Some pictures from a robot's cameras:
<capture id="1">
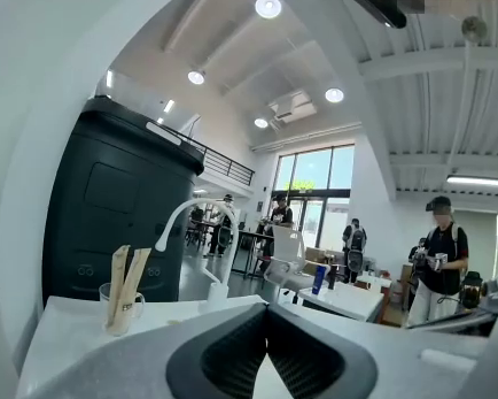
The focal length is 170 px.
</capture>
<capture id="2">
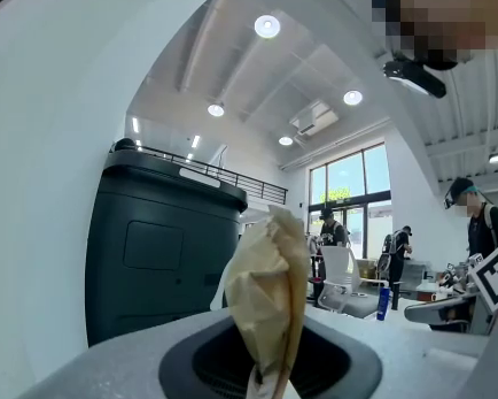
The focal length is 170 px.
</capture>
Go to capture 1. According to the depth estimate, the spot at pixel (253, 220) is 6.9m from the camera.
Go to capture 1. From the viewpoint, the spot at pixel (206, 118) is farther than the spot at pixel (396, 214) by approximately 2.3m.
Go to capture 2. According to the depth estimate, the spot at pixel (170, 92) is 5.0m from the camera.
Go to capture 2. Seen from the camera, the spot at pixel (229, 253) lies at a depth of 0.6m.
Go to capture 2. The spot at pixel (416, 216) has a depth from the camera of 3.2m.
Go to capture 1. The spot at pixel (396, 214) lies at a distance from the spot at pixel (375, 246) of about 1.0m.
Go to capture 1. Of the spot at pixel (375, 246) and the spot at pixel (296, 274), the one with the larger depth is the spot at pixel (375, 246).
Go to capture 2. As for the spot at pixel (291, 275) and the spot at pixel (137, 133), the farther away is the spot at pixel (137, 133).
